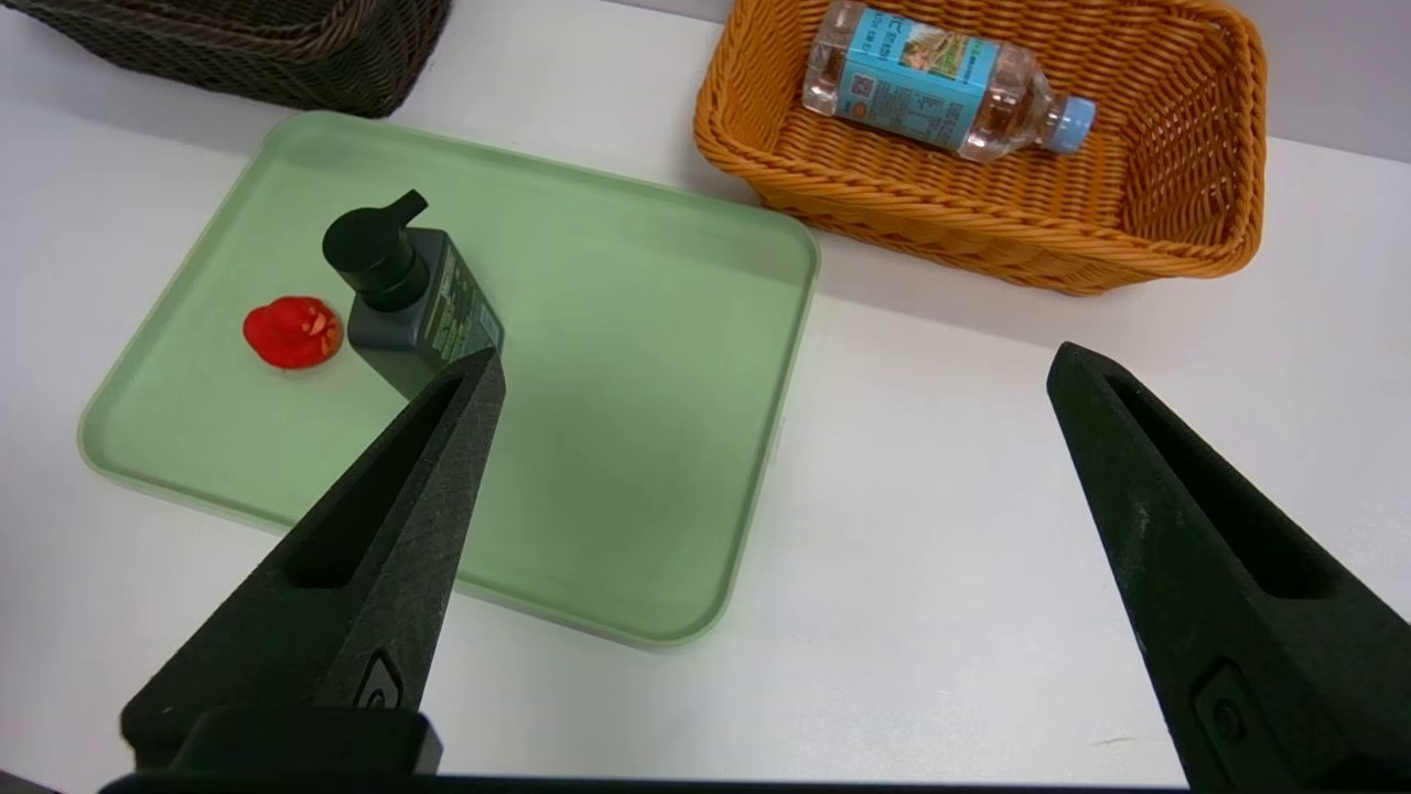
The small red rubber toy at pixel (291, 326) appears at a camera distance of 397 mm.
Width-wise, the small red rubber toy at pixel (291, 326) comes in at 50 mm.
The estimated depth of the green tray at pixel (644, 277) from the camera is 446 mm.
